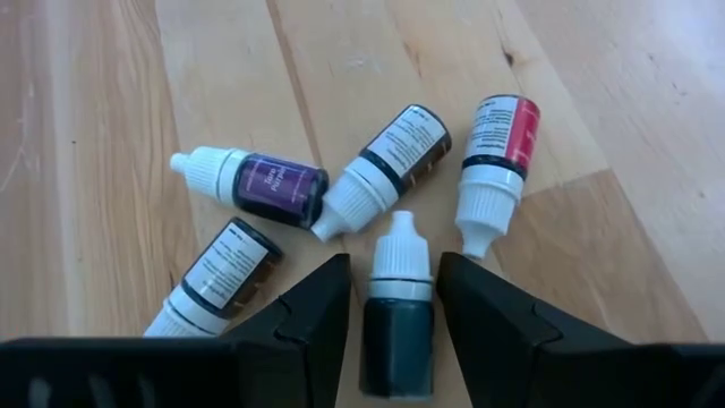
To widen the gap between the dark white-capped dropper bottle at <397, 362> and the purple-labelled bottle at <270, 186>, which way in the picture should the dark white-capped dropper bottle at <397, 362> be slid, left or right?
Right.
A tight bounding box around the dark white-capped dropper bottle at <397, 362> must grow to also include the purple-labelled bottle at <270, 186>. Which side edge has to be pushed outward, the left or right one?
Left.
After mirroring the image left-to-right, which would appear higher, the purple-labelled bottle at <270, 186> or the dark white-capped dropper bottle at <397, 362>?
The purple-labelled bottle.
